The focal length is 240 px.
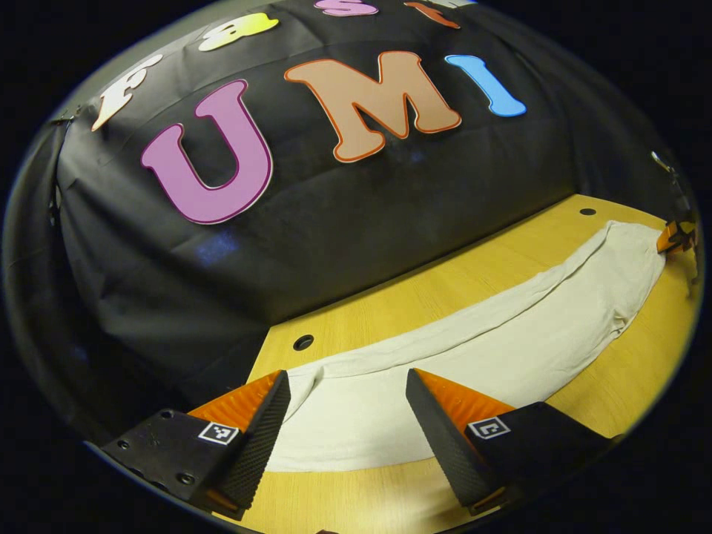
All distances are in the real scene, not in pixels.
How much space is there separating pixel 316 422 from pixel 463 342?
244 millimetres

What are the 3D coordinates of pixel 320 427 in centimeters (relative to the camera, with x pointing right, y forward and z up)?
(-4.6, 25.3, -24.9)

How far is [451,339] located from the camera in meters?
0.312

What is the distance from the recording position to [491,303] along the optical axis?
0.335m

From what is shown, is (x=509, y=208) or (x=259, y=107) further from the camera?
(x=509, y=208)

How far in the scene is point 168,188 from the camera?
1.192 feet

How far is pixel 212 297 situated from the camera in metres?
0.509

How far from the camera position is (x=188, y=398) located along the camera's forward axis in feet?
1.722

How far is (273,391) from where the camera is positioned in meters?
0.108

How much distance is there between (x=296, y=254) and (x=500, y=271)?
0.433 m

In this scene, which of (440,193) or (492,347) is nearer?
(492,347)

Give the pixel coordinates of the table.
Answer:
[348, 504]

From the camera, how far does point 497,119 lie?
0.419 meters

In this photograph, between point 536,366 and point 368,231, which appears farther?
point 368,231

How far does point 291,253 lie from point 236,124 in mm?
331

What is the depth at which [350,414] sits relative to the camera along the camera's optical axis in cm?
26.0

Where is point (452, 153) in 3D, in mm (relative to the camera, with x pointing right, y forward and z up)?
(223, 457, 297)

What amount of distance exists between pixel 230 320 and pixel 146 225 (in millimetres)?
352
